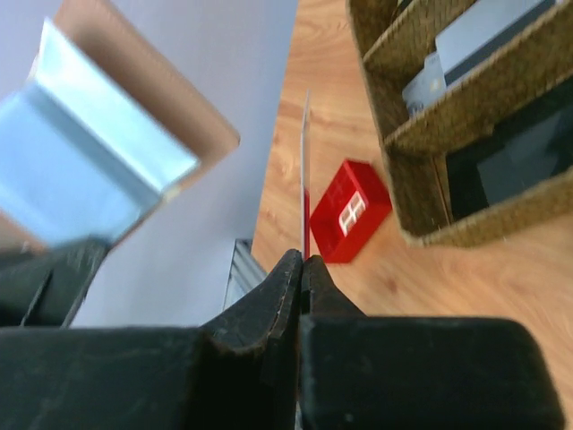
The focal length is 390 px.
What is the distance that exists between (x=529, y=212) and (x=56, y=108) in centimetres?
27.9

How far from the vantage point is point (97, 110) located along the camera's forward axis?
0.216 m

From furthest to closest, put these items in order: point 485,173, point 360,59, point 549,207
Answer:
1. point 360,59
2. point 485,173
3. point 549,207

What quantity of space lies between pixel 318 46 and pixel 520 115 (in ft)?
1.099

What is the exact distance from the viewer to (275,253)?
1.954 feet

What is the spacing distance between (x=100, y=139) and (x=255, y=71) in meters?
0.452

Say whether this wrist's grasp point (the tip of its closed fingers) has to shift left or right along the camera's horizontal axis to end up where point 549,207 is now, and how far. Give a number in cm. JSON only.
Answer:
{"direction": "right", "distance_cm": 14.4}

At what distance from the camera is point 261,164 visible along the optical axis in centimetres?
70.4

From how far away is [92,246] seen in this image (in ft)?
0.816

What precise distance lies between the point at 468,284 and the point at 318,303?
237 mm

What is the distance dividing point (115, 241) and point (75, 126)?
0.240 ft

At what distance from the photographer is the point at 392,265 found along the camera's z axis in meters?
0.363

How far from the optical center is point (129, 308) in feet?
2.303

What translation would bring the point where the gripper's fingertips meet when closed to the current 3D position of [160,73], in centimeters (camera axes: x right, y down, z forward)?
(-6.9, -8.8, 4.7)

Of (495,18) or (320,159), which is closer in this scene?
(495,18)

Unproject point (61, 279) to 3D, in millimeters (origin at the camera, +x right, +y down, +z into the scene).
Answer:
(-141, 40, 253)

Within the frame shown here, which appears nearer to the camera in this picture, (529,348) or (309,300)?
(529,348)

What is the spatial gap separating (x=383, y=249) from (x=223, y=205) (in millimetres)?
394

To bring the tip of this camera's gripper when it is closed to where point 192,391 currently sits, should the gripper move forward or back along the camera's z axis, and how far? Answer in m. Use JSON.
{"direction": "back", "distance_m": 0.113}

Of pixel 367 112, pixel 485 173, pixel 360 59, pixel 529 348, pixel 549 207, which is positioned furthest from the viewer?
pixel 367 112

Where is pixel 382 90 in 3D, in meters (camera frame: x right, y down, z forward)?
(0.084, -0.108, 0.324)

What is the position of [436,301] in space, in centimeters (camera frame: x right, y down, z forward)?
(12.6, 7.3, 31.3)

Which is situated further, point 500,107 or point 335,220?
point 335,220

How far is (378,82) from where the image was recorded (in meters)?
0.326

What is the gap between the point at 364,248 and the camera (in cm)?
40.2

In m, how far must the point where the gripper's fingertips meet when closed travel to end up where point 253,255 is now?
0.531

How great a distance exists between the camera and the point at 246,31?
61.6cm
